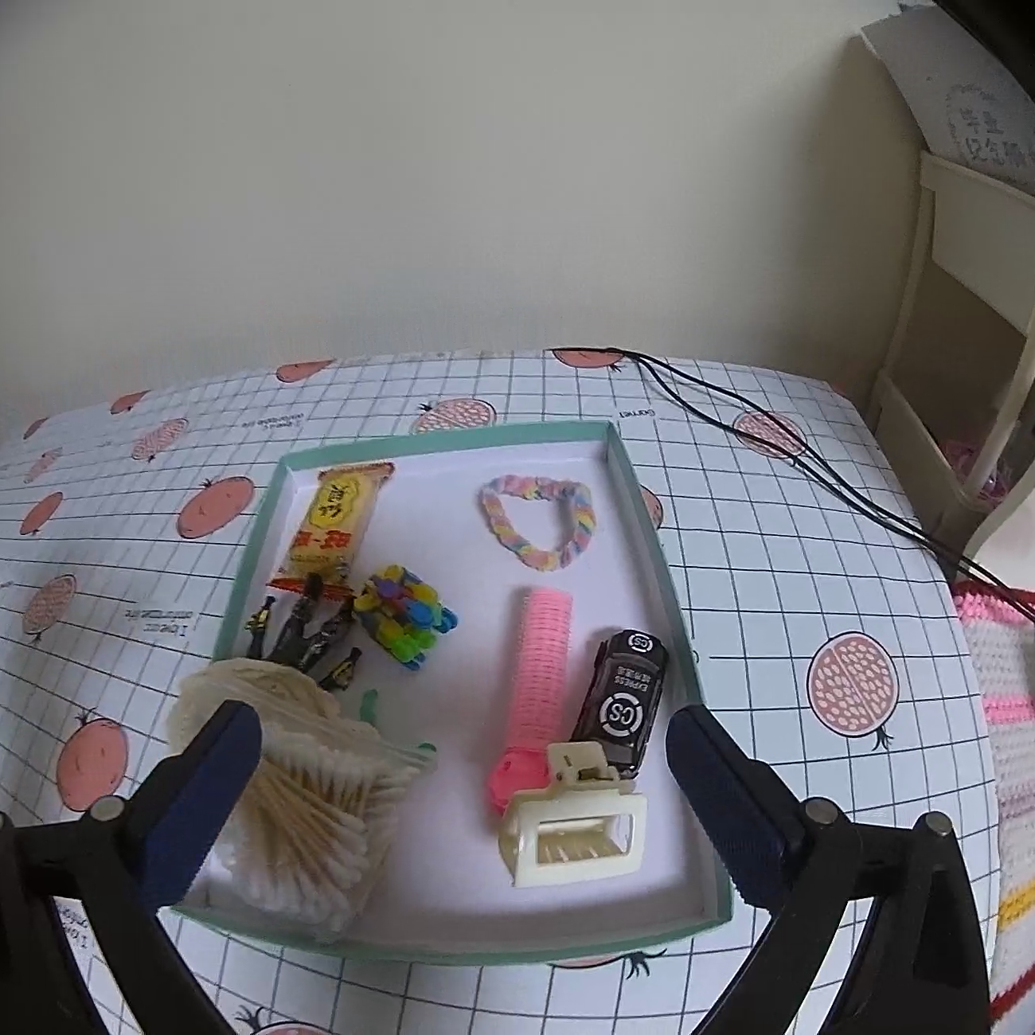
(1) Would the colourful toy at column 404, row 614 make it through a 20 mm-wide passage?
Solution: No
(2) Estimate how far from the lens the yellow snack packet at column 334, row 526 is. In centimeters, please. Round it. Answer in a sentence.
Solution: The camera is separated from the yellow snack packet at column 334, row 526 by 28 cm.
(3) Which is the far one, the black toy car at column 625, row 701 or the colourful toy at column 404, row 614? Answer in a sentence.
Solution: Of the pair the black toy car at column 625, row 701 and the colourful toy at column 404, row 614, the one farther out is the colourful toy.
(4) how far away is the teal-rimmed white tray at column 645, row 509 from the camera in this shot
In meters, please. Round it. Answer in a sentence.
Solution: From where the picture was taken, the teal-rimmed white tray at column 645, row 509 is about 0.25 m away.
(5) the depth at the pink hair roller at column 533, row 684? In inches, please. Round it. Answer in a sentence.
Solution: The pink hair roller at column 533, row 684 is at a depth of 8 in.
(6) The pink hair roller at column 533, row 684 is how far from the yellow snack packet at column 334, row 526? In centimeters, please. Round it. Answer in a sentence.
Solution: distance from the yellow snack packet at column 334, row 526 to the pink hair roller at column 533, row 684 is roughly 15 cm
